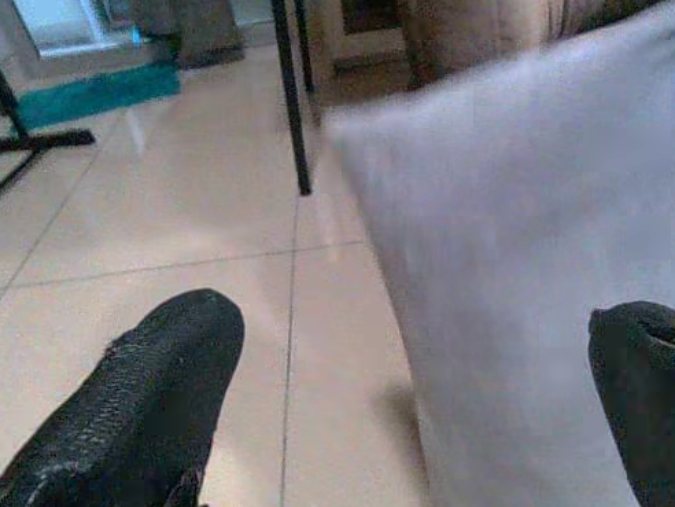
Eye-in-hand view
Prompt: Which is further off, the hanging pillow at pixel (557, 309) or point (365, 407)? Use a full sentence.
Response: Of the hanging pillow at pixel (557, 309) and point (365, 407), the one sitting further away is point (365, 407).

Prompt: Which is further off, point (431, 223) or point (317, 452)? Use a full sentence.
Response: Of point (431, 223) and point (317, 452), the one sitting further away is point (317, 452).

Prompt: Which is further off, point (659, 348) or point (489, 308)? Use a full sentence.
Response: Of point (659, 348) and point (489, 308), the one sitting further away is point (489, 308).

Prompt: Which is further off, point (188, 312) or point (501, 445)? Use a full sentence.
Response: Of point (188, 312) and point (501, 445), the one sitting further away is point (501, 445).

Prompt: The hanging pillow at pixel (557, 309) and point (317, 452): distance? Use a full sentence.
Response: The hanging pillow at pixel (557, 309) and point (317, 452) sit about 47.2 cm from each other.

Prompt: For the log: distance between point (188, 312) and point (501, 445)? Use a full sentence.
Response: The direct distance between point (188, 312) and point (501, 445) works out to 34.8 cm.

Prompt: How far do you reckon point (489, 308) is from point (431, 223)? Tell me briefly.
Response: The distance of point (489, 308) from point (431, 223) is about 6.3 cm.

